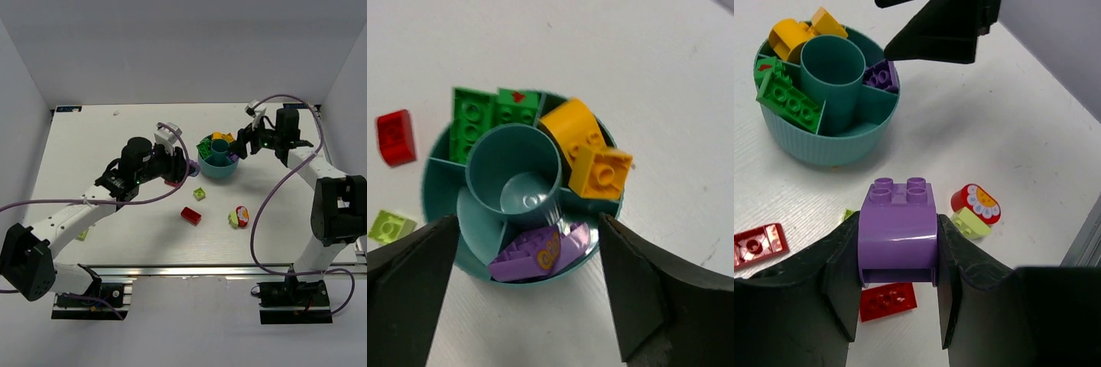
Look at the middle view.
Of the lime lego at (x=391, y=227) and the purple lego at (x=532, y=253), the fingers are closer to the purple lego.
